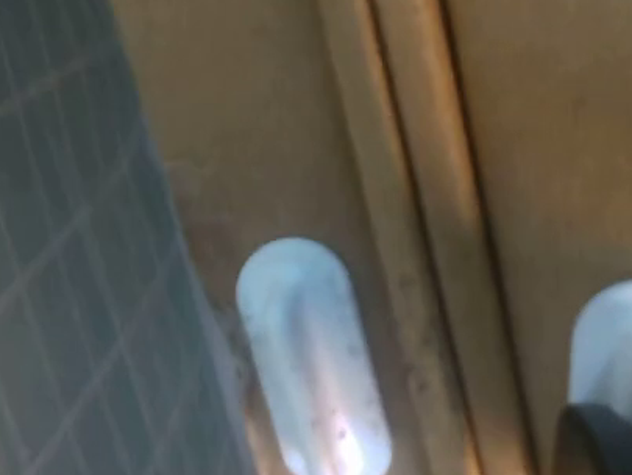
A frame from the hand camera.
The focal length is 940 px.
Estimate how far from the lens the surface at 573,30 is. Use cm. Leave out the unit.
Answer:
10.3
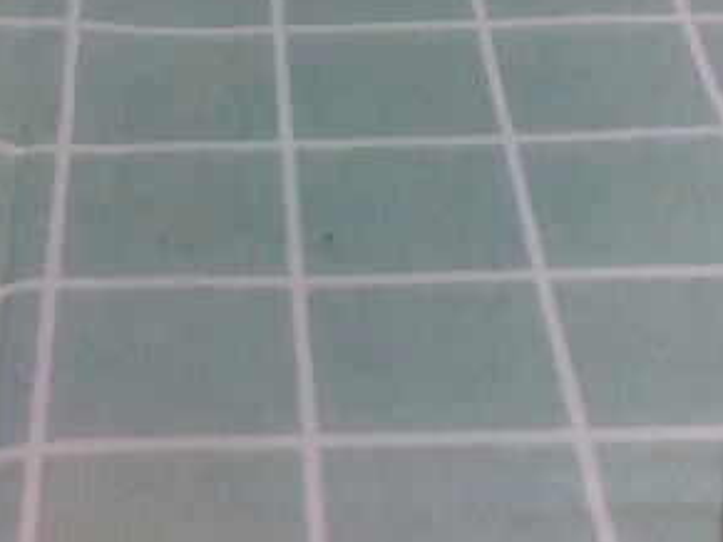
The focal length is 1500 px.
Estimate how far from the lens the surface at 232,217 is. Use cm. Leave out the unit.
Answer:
30.9
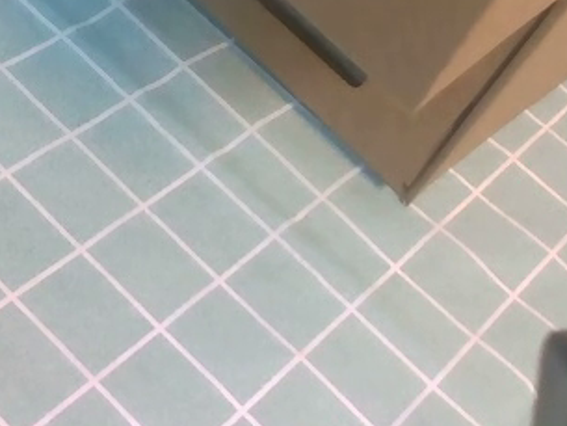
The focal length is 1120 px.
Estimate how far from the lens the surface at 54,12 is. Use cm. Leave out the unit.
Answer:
55.1
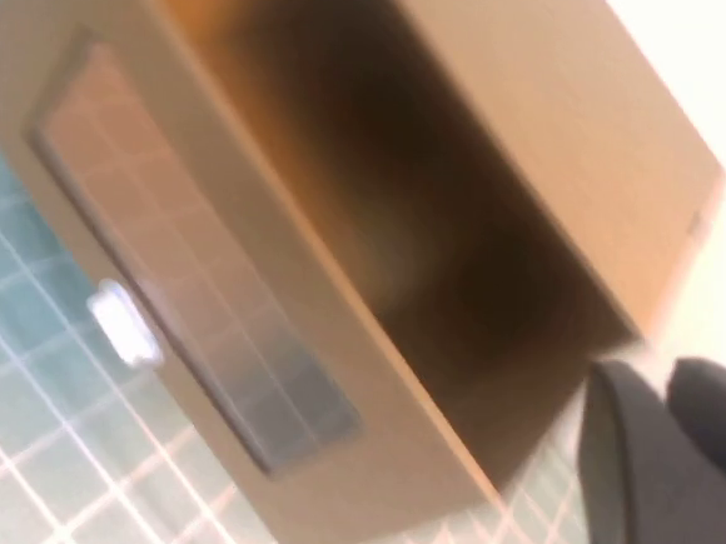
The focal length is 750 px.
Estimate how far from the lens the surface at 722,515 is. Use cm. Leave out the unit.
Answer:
7.2
